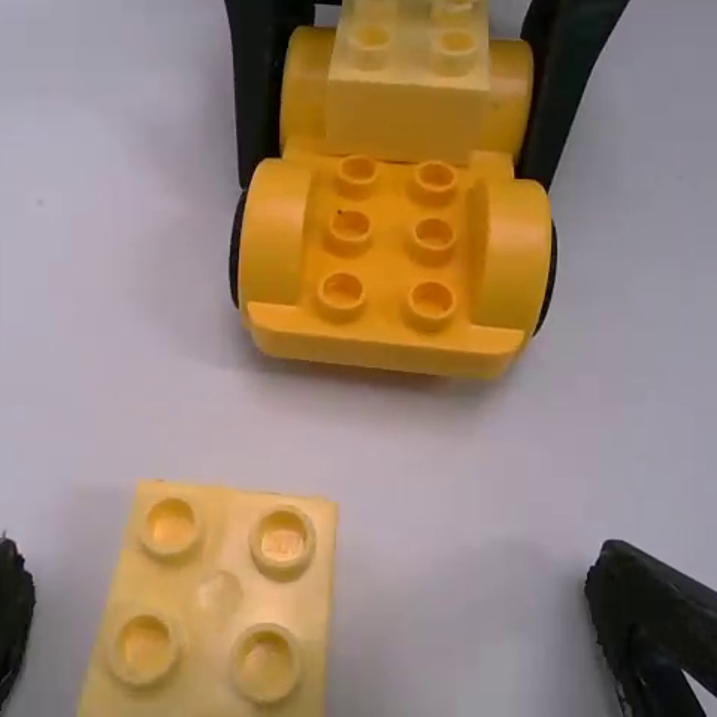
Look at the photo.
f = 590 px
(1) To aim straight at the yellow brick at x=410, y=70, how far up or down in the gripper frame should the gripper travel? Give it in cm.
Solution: up: 7.4
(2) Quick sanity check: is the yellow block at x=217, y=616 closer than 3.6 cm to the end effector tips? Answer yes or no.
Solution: yes
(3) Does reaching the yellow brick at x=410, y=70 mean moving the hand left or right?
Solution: right
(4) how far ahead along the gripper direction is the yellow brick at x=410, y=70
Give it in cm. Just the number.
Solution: 5.8
